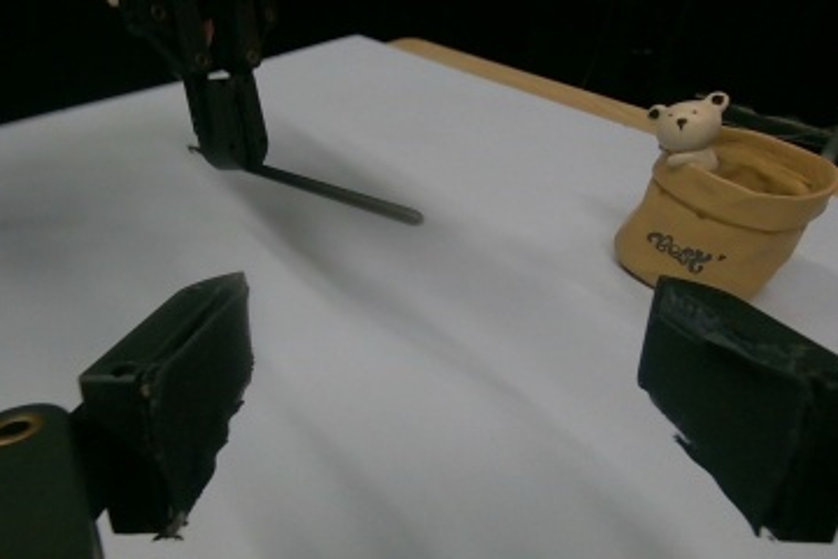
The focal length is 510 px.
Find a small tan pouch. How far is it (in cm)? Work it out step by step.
Pixel: (725, 220)
Edges: (652, 168), (789, 256)
Size in the image = sqrt((789 - 652)^2 + (256 - 168)^2) = 163 px
Real size: about 7.8 cm
Depth = focal length * real size / size in the image = 510 * 7.8 / 163 = 24.4 cm
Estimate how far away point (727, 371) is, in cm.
7.3
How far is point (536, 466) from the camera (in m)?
0.212
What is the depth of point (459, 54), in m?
0.679
